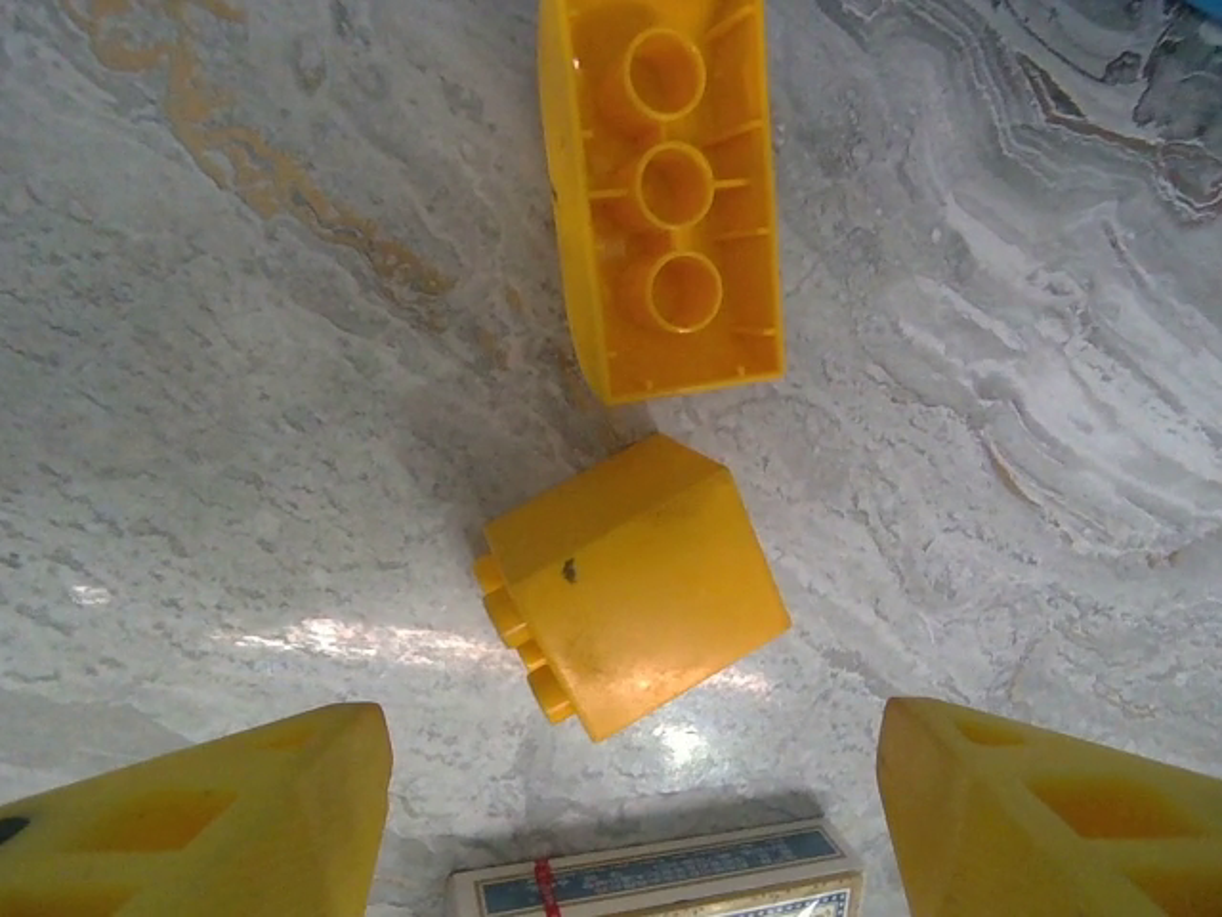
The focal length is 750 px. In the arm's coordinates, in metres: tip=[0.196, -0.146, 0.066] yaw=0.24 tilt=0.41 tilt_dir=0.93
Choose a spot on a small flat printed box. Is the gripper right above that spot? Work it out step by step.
Small flat printed box: pixel (659, 879)
Going straight down, the gripper lands at: (580, 657)
Error right in the picture ~ 0.023 m
Error up in the picture ~ -0.063 m
Picture right, in the arm's axes = (cos(yaw), sin(yaw)) = (cos(0.24), sin(0.24)) = (0.971, 0.238)
Picture up, in the arm's axes = (-sin(yaw), cos(yaw)) = (-0.238, 0.971)
Move = error right * picture right + error up * picture up = 0.023 * (0.971, 0.238) + (-0.063) * (-0.238, 0.971) = (0.037, -0.056) m
Target = tip + move = (0.196, -0.146) + (0.037, -0.056) = (0.233, -0.202) m
Distance to move = sqrt(0.037**2 + (-0.056)**2) = 0.067 m
Lined up (within 0.02 m)? 0.067 >= 0.02, so no
